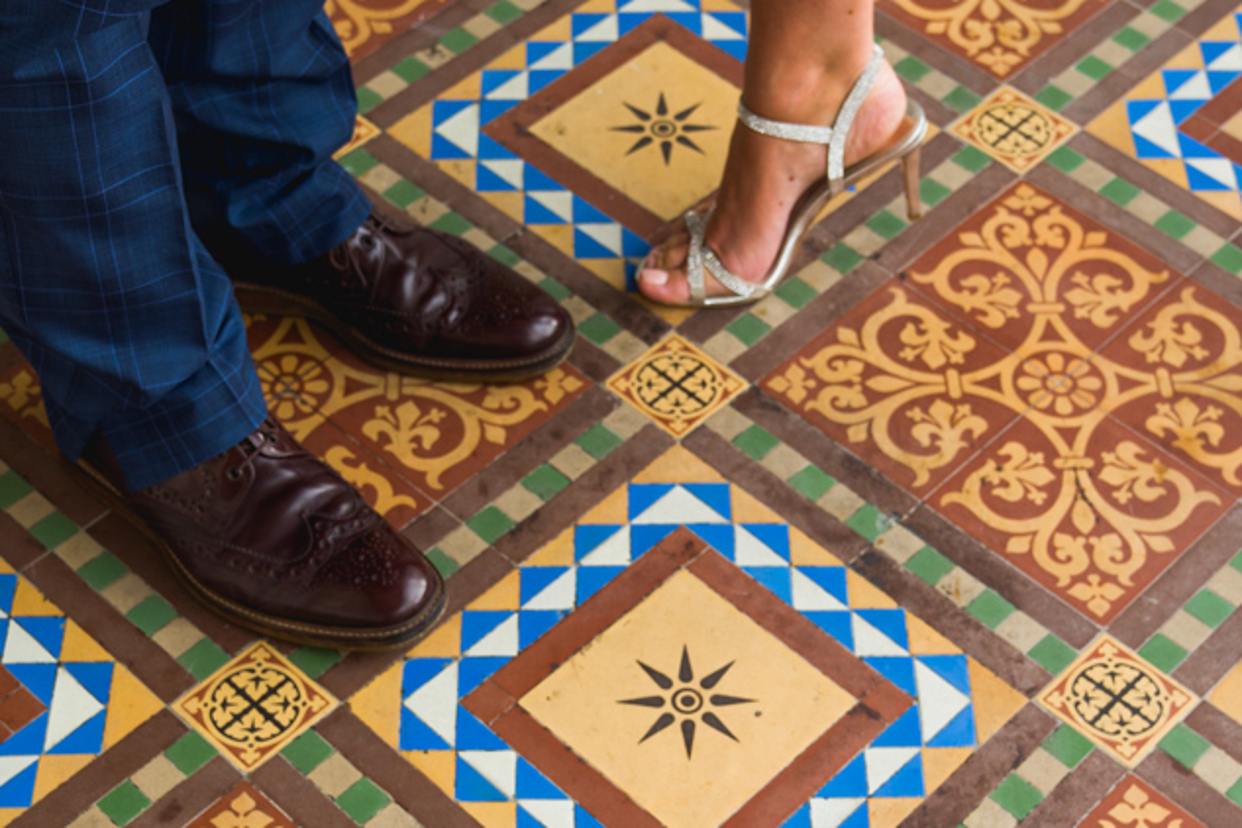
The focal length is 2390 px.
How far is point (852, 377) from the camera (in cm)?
163.4
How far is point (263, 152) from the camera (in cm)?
153.7
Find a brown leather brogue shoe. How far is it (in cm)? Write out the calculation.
Pixel: (281, 546)
Edge pixels: (87, 454), (434, 615)
Size in pixels = √((434 - 87)² + (615 - 454)²) = 383 px
True size ≈ 23.9 cm
Depth = focal length × true size / size in pixels = 2390 × 23.9 / 383 = 149.1 cm
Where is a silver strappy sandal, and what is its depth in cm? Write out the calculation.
Pixel: (811, 199)
Edge pixels: (654, 305), (921, 106)
Size in pixels = √((921 - 654)² + (305 - 106)²) = 333 px
True size ≈ 22.8 cm
Depth = focal length × true size / size in pixels = 2390 × 22.8 / 333 = 163.6 cm
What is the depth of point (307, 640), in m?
1.496
